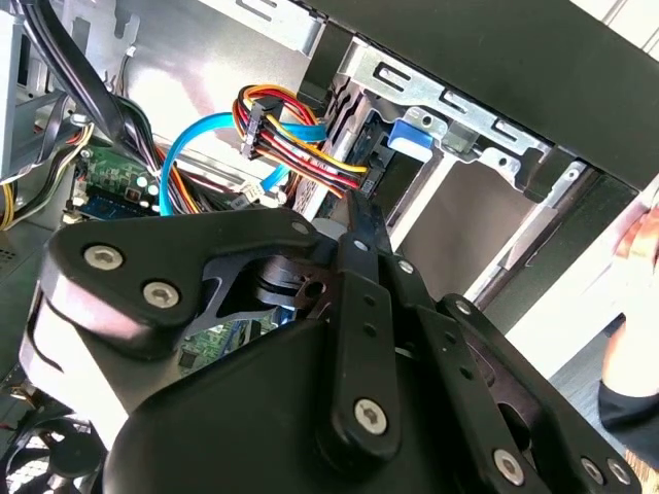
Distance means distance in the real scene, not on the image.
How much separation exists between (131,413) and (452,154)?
0.461 ft

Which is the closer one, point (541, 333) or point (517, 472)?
point (517, 472)

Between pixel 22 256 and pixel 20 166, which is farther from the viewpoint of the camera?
pixel 22 256

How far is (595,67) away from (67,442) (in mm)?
430

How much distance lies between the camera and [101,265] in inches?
2.78

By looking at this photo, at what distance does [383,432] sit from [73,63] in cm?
18.6

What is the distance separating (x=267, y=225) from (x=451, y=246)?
0.172 meters

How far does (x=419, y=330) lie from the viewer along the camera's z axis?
0.096 metres

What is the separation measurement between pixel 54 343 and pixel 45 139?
0.678 feet

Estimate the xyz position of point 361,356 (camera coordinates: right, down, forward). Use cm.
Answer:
(0.6, 2.1, 7.5)

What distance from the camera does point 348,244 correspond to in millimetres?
123

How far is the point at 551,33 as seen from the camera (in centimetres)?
12.4

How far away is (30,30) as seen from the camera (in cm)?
15.6

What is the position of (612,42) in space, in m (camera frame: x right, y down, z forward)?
(0.088, -0.063, 0.125)

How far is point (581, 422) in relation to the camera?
90 millimetres

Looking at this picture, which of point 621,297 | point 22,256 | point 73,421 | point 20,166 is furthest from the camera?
point 621,297

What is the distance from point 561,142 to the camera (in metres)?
0.141

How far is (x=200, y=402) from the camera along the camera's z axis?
2.40 inches

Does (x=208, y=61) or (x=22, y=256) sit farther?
(x=22, y=256)

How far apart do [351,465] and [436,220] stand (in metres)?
0.241

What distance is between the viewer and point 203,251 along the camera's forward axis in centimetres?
8.6

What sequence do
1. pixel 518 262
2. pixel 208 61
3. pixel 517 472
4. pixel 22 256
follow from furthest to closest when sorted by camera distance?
pixel 22 256, pixel 208 61, pixel 518 262, pixel 517 472

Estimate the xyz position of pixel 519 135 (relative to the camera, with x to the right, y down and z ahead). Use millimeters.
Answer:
(68, -39, 144)
